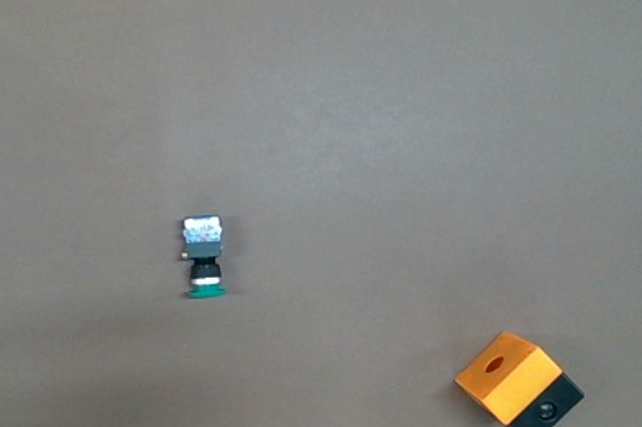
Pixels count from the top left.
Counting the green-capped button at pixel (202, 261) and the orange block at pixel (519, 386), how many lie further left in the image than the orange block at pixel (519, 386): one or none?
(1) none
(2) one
2

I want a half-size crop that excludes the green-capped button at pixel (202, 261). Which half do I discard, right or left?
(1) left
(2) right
1

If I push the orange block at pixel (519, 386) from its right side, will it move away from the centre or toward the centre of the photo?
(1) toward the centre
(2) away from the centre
1

